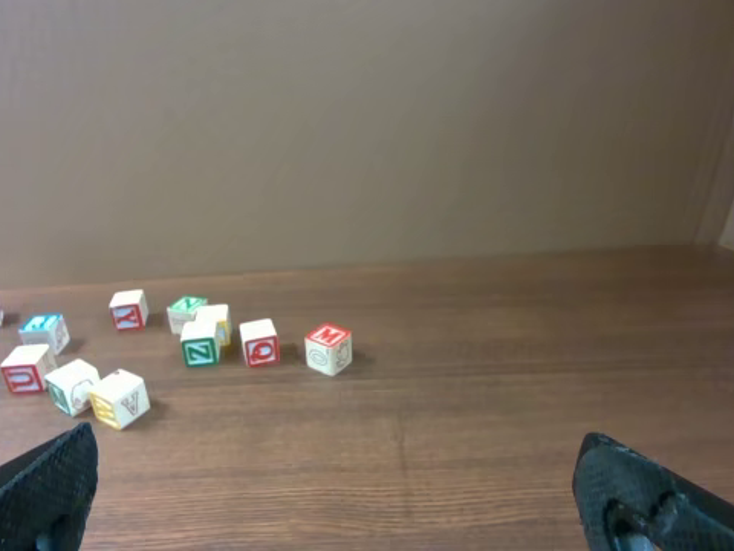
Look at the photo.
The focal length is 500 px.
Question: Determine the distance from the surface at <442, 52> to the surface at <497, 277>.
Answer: 10.1in

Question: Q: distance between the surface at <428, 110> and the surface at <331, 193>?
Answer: 5.8in

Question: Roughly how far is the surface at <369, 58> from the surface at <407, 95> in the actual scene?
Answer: 2.3in

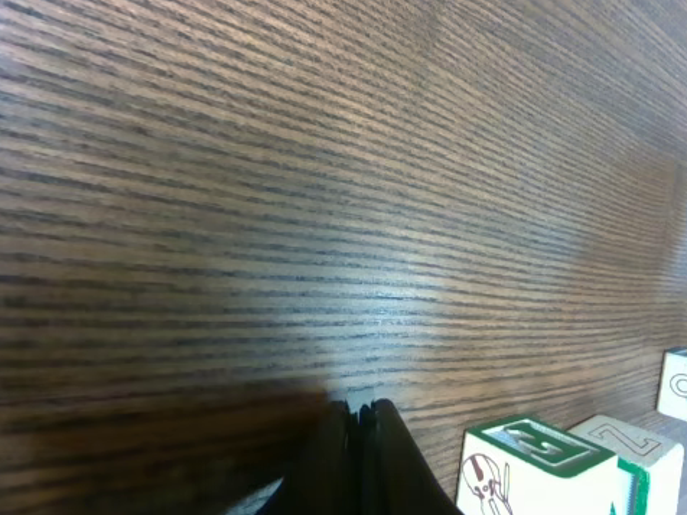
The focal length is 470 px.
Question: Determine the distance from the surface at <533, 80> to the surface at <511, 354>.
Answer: 3.1in

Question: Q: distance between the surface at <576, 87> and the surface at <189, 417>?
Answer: 5.6in

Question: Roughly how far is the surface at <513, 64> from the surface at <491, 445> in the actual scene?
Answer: 3.9in

